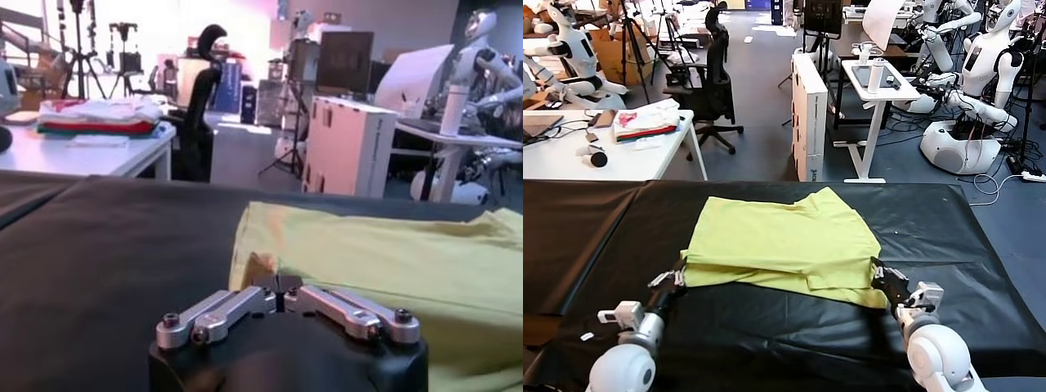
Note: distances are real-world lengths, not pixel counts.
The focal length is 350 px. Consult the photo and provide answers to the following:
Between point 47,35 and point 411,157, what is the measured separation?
4.65 m

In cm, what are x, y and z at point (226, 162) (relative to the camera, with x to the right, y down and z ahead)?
(-37.7, -36.0, 378.0)

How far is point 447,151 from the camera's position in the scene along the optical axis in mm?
1410

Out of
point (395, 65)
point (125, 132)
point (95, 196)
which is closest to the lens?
point (95, 196)

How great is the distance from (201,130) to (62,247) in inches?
62.69

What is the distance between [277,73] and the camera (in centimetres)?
638.5

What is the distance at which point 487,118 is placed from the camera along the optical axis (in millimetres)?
2850

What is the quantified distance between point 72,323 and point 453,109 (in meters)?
1.47

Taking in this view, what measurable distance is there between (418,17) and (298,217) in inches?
332.55

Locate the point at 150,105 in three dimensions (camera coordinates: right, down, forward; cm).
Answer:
(-30.1, -24.7, 95.2)

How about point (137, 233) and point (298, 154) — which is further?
point (298, 154)

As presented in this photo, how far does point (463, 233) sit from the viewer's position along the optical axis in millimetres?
476

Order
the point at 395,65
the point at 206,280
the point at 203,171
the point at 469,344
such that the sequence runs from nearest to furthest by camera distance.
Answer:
the point at 469,344
the point at 206,280
the point at 203,171
the point at 395,65

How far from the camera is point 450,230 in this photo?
0.48m

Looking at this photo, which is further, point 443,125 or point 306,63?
point 306,63

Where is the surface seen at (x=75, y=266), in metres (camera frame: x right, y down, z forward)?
(-0.184, 0.069, 0.344)

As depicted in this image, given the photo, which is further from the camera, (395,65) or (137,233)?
(395,65)

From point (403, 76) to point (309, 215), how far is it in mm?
2575

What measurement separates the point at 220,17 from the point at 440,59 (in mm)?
5460

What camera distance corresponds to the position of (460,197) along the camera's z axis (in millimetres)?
2674

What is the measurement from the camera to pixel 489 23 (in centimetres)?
255.5

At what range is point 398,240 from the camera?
443mm

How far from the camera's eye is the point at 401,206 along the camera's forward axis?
0.58 meters
